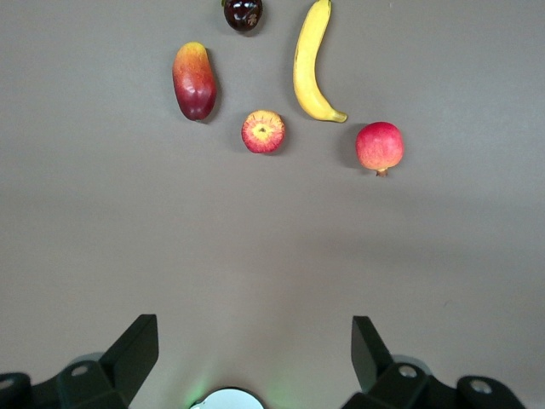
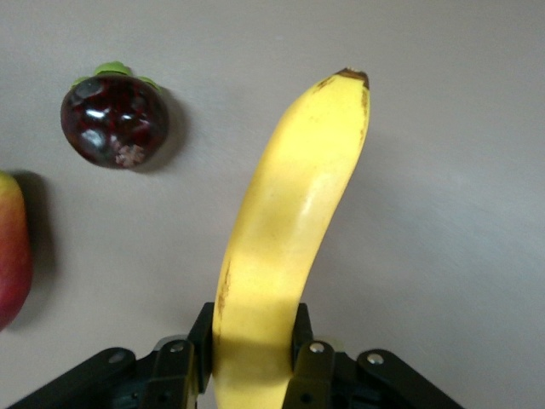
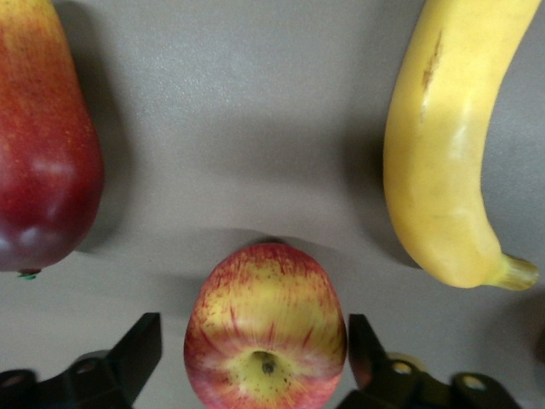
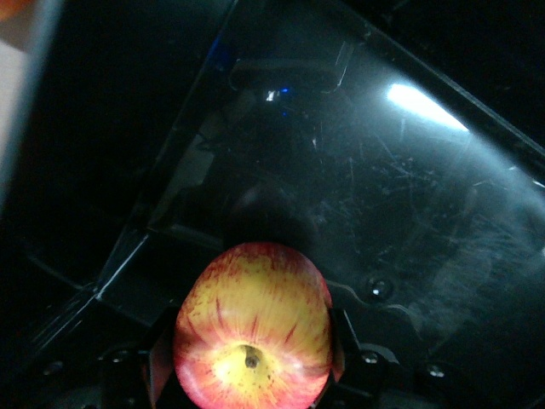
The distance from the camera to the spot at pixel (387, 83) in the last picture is 0.16 meters.
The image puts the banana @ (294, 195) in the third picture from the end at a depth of 0.11 meters.
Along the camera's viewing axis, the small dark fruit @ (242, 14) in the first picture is 0.50 meters out.
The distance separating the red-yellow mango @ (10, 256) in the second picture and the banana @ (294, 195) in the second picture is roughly 0.21 meters.
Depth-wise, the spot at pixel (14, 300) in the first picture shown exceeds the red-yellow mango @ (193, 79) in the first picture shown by 0.17 meters.
